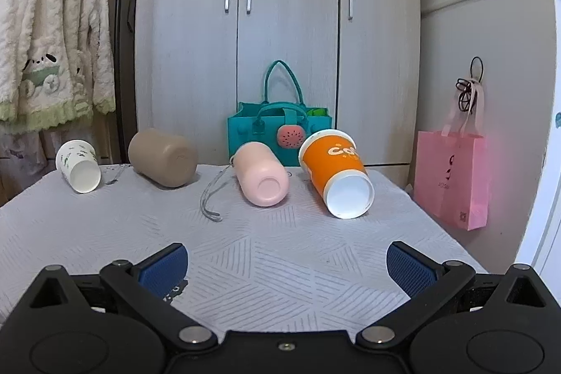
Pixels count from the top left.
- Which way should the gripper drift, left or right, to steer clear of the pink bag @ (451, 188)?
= left
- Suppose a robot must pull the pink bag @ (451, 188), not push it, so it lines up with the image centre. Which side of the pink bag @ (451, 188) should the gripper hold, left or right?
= left
